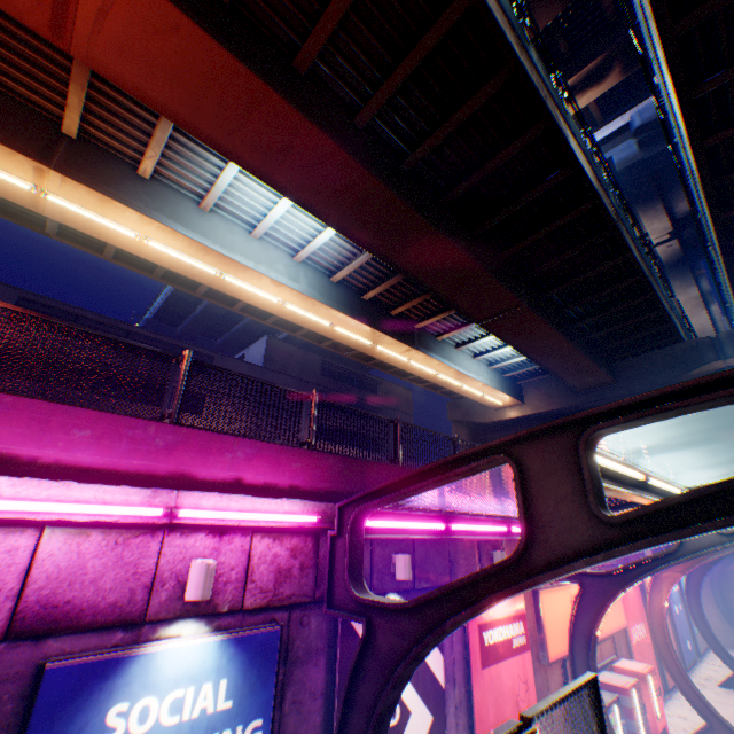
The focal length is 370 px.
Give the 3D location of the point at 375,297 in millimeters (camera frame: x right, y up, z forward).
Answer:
(390, 3146, 16641)

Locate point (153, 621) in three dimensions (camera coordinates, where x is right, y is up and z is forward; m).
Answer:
(-2.52, -3.00, 4.33)

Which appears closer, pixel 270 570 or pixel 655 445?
pixel 270 570

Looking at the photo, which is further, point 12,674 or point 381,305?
point 381,305

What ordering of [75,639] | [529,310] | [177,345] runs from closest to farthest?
[75,639]
[529,310]
[177,345]

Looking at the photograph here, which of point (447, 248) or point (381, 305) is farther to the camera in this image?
point (381, 305)

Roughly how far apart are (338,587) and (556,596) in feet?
28.1

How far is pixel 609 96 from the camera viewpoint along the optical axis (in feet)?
74.6

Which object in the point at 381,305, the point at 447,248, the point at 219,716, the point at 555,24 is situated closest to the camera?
the point at 219,716

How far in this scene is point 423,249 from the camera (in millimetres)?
11422

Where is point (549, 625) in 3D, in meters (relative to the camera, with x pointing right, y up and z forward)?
(4.87, -6.89, 9.77)

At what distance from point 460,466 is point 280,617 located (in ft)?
11.7

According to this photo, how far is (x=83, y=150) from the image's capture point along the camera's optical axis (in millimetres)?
9766

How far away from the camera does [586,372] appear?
19750 mm

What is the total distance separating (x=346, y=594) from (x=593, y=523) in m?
3.38

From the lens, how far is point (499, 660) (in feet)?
26.9

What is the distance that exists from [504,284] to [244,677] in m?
12.7

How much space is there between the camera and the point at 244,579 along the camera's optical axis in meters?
5.11

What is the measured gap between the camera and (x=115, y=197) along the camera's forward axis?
394 inches

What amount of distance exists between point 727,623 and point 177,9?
34879mm

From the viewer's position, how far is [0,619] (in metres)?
3.51

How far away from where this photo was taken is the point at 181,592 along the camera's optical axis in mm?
4562

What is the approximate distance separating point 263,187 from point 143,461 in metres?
9.45
